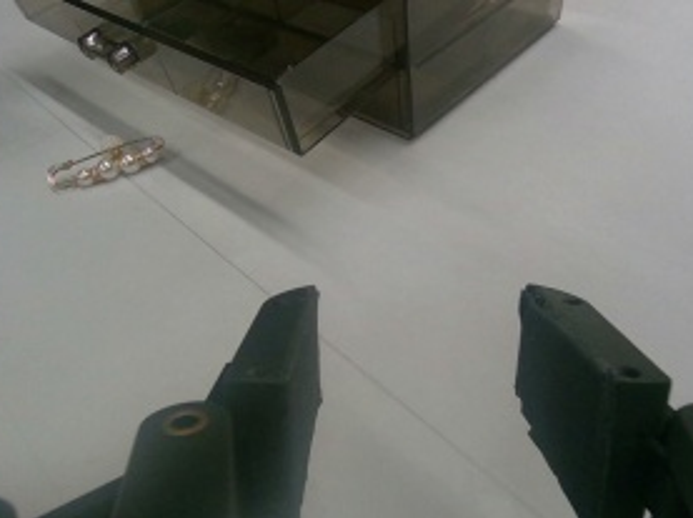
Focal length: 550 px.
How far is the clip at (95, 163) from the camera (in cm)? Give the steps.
Real size ≈ 5.7 cm
Opposite edges: (49, 177), (164, 143)
Apparent size = √((164 - 49)² + (177 - 143)²) = 120 px
Depth = focal length × real size / apparent size = 550 × 5.7 / 120 = 26.1 cm
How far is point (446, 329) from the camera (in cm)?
18.6
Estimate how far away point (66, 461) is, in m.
0.169
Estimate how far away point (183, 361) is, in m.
0.188
